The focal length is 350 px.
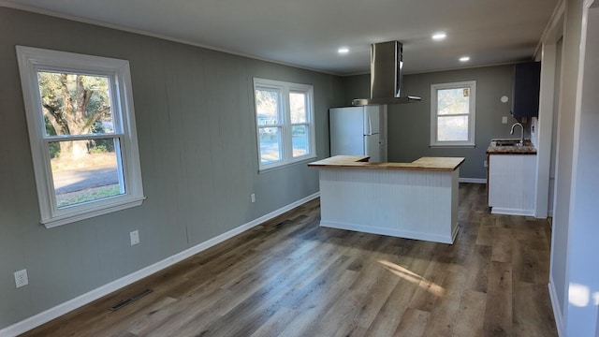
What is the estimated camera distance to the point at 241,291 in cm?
299

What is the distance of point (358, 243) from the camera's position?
3.99 m

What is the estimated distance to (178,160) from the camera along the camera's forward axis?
367 cm

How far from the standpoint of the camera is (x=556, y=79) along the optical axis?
411 cm

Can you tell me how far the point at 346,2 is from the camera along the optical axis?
2623 mm

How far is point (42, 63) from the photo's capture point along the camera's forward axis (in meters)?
2.58

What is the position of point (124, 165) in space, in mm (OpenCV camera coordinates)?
(-1612, -30, 3174)

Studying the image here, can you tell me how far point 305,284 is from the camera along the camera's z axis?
3074mm

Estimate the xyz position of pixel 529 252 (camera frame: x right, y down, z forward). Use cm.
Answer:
(235, 86, 354)

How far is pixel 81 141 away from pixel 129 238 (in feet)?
3.19

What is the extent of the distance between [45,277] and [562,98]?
397cm

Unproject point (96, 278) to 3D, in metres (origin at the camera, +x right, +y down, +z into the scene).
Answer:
(-1.75, 0.95, 2.98)

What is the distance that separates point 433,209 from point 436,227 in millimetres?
221

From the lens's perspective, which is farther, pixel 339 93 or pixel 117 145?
pixel 339 93

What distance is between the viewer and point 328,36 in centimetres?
368

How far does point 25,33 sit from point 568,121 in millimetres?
3708

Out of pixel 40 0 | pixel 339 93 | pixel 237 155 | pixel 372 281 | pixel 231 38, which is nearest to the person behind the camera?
pixel 40 0

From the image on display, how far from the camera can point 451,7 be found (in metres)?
2.84

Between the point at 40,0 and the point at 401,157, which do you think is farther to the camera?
the point at 401,157

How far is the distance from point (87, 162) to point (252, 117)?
2260mm

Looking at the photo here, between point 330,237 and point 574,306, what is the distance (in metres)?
2.58

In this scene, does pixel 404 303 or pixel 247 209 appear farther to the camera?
pixel 247 209

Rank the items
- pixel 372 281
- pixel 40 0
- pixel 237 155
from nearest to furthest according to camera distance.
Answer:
pixel 40 0
pixel 372 281
pixel 237 155
